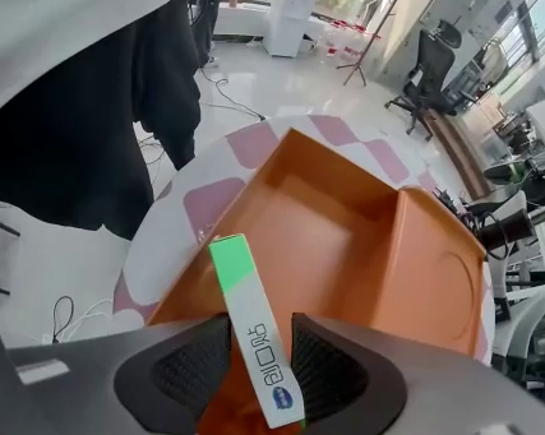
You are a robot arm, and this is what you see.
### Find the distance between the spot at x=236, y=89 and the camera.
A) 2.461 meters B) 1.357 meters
B

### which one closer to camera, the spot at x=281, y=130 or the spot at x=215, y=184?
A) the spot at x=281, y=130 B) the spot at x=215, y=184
B

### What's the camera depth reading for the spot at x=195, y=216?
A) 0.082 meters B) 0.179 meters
B

